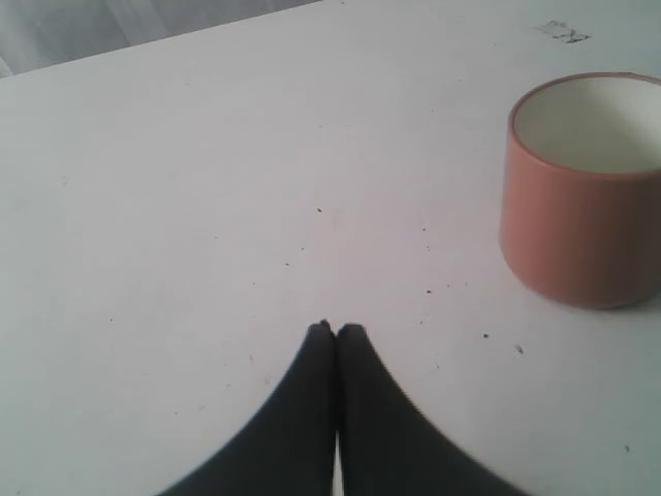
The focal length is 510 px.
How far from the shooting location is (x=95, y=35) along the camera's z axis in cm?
72.4

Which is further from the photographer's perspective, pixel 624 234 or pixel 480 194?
pixel 480 194

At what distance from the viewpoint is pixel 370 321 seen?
0.27 meters

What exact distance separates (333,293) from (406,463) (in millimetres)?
227

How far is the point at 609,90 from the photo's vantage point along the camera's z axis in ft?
0.82

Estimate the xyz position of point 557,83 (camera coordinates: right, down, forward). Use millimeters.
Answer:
(112, -70, 252)

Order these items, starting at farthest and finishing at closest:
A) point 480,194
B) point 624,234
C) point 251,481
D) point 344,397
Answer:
point 480,194, point 624,234, point 344,397, point 251,481

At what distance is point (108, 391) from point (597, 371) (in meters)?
0.24

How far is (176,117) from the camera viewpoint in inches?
19.97

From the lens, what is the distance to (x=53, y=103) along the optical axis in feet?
1.98

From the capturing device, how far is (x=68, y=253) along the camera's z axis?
37.2 centimetres

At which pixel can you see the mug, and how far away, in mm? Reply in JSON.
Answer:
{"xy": [585, 196], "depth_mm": 205}

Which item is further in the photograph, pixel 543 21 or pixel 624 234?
pixel 543 21

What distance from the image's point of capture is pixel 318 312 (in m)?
0.28

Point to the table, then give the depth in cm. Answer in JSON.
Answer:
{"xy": [206, 206], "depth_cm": 38.2}

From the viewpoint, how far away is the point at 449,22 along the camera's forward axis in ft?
1.80

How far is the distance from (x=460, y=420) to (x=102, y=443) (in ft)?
0.56

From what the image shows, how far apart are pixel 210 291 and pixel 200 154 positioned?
169 millimetres

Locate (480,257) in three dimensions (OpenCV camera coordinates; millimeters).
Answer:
(86, 19, 289)
